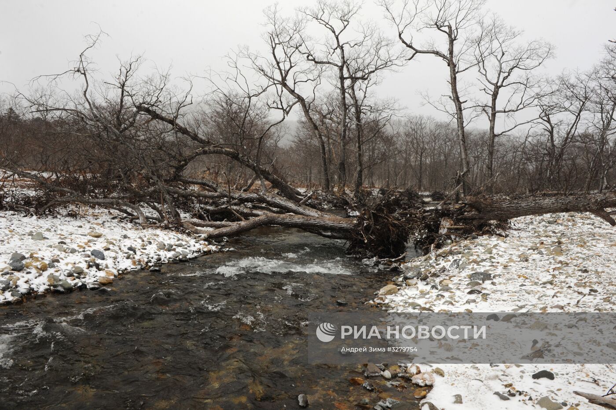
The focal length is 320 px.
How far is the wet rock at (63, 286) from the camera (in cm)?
517.2
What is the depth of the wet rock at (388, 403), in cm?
290.8
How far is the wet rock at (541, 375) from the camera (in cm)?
282.0
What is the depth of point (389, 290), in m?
5.668
